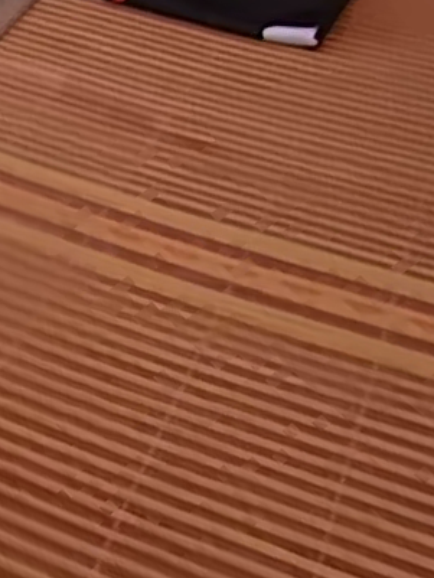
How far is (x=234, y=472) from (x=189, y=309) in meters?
0.09

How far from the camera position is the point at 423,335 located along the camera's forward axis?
45.8 centimetres

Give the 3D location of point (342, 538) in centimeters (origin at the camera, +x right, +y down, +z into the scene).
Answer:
(4.6, 9.3, 37.8)

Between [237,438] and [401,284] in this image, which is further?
[401,284]

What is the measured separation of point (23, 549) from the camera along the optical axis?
0.36 m

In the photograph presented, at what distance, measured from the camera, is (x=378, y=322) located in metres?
0.46

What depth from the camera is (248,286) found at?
0.47 m

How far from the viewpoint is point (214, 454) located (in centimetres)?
40.0

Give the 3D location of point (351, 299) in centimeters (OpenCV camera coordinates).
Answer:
(6.3, 0.4, 46.8)

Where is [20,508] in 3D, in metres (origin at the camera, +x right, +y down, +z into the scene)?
(-0.076, 0.084, 0.376)

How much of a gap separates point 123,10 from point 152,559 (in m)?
0.41

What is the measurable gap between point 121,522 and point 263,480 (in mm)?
59

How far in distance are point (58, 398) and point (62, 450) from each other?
0.086 feet

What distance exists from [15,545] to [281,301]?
6.71 inches

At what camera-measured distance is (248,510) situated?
0.38 meters

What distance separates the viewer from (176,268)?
0.48 metres

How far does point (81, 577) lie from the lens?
0.36 metres

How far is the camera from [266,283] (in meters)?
0.47

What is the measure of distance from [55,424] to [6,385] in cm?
2.9
